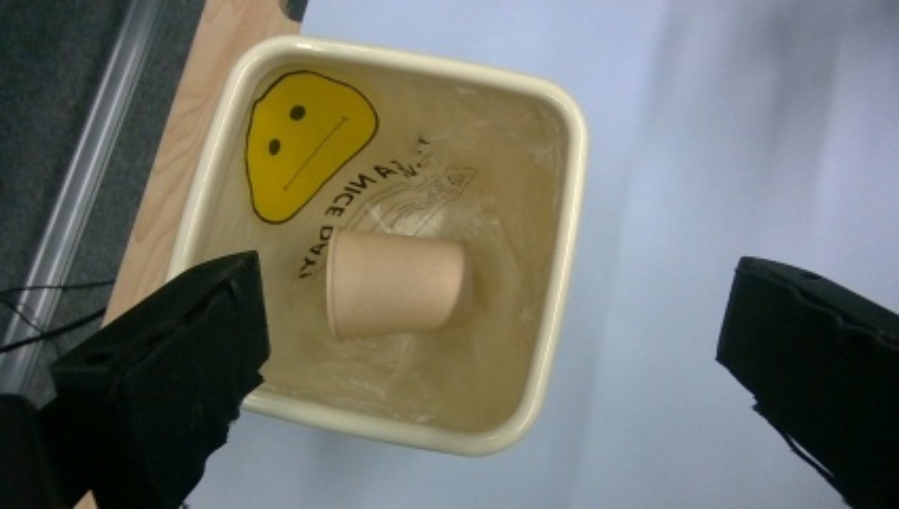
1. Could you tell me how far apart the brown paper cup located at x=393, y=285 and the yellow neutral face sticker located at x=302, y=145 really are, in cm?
9.0cm.
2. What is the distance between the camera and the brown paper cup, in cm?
25.8cm.
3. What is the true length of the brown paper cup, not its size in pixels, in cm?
8.2cm.
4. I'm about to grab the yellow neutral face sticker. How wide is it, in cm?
6.8cm.
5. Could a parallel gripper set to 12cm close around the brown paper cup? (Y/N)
Y.
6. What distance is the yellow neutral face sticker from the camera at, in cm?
24.4cm.
